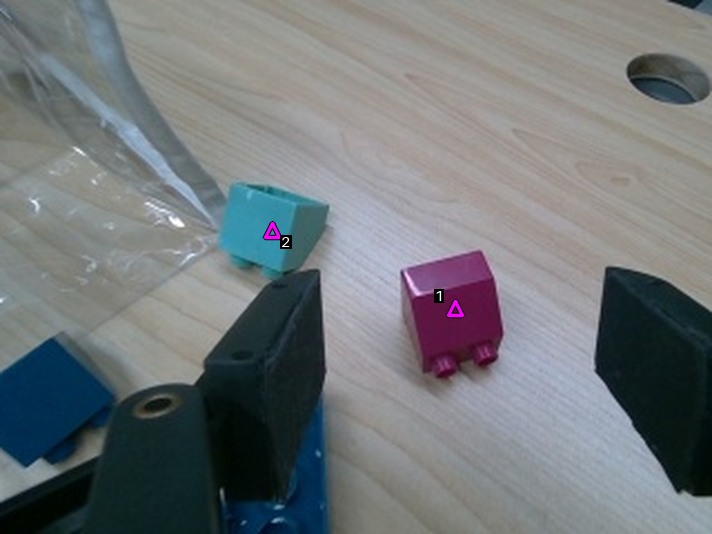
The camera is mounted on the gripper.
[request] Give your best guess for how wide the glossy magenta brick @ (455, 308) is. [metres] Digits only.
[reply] 0.033
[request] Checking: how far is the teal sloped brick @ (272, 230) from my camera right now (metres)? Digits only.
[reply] 0.195
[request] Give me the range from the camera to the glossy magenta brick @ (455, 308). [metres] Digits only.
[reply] 0.172
